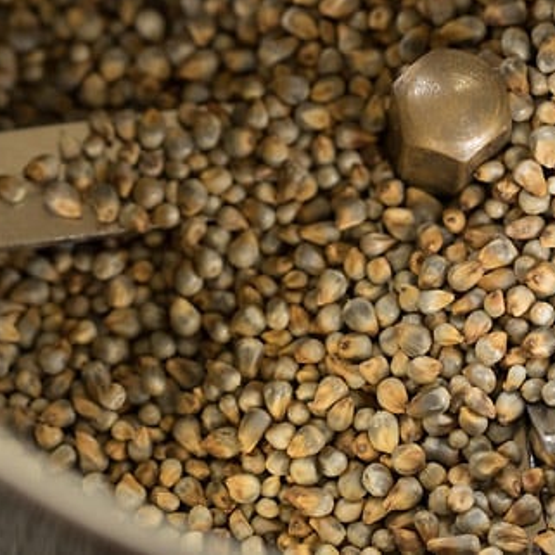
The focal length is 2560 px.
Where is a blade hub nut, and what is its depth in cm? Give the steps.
Location: (446, 120)
Edges: (426, 189), (467, 52)
Span in pixels = √((467 - 426)² + (189 - 52)²) = 143 px
Physical span ≈ 1.1 cm
Depth = focal length × physical span / span in pixels = 2560 × 1.1 / 143 = 19.7 cm
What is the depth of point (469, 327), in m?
0.206
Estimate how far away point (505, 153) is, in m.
0.211
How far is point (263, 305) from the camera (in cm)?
21.1
